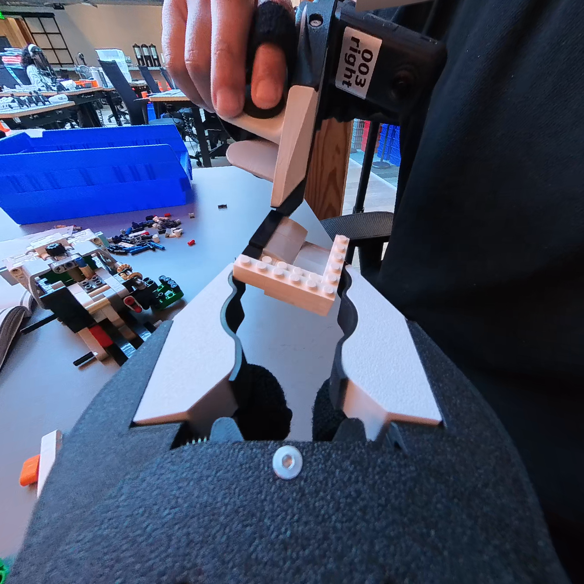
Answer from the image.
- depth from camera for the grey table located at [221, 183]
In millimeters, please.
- 548 millimeters
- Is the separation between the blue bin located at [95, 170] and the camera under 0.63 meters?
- Yep
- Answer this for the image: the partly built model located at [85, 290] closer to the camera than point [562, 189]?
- Nope
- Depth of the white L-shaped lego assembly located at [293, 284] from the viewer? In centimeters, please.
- 10.9 centimeters
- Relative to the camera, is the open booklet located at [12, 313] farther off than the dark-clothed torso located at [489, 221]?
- Yep
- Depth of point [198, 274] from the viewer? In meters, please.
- 0.306 meters
